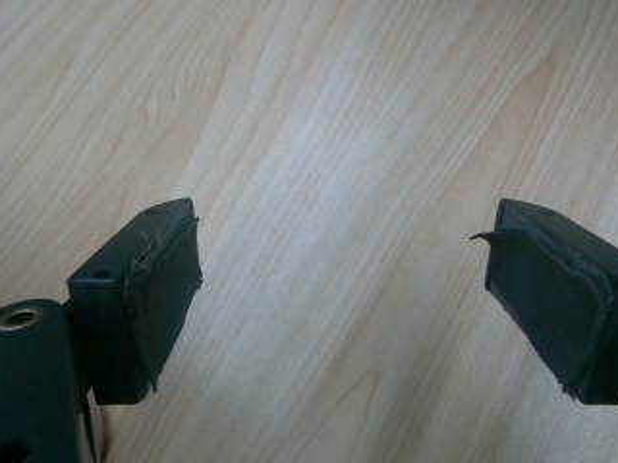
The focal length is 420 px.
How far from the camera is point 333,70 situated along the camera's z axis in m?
0.192

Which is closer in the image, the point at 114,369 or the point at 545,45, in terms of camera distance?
the point at 114,369

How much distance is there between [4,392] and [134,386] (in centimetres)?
2.3

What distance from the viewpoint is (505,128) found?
0.162m

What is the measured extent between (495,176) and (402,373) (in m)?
0.080

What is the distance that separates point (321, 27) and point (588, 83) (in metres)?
0.120

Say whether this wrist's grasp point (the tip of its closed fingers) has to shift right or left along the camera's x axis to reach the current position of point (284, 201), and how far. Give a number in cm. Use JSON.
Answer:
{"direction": "left", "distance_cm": 2.1}

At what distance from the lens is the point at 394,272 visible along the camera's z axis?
150 mm

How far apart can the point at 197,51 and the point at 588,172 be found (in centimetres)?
18.8

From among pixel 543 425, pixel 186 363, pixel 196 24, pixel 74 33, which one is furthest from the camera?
pixel 74 33

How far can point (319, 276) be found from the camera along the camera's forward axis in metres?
0.156

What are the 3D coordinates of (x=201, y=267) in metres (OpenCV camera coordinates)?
(-0.043, 0.014, 0.168)

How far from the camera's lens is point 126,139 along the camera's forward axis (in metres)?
0.204

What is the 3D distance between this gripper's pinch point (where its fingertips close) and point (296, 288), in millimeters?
48

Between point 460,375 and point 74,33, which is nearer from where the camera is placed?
point 460,375

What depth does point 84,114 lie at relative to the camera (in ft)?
0.716

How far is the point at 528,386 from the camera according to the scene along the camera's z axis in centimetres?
12.8

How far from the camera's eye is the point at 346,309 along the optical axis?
0.149m

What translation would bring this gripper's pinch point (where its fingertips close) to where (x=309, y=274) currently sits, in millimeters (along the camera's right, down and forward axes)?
(-11, 10, 44)

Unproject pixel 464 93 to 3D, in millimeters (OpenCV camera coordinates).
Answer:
(65, -57, 172)

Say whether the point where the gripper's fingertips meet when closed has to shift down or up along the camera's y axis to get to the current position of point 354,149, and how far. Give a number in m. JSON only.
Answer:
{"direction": "up", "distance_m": 0.041}

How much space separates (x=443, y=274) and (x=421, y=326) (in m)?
0.020

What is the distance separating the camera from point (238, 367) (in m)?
0.149

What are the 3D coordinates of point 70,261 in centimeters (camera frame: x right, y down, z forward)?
(-10.5, 1.3, 18.3)

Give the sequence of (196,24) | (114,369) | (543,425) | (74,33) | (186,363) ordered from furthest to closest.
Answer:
(74,33), (196,24), (186,363), (543,425), (114,369)

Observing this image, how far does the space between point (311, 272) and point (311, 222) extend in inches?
0.81

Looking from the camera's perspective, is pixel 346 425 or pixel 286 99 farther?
pixel 286 99
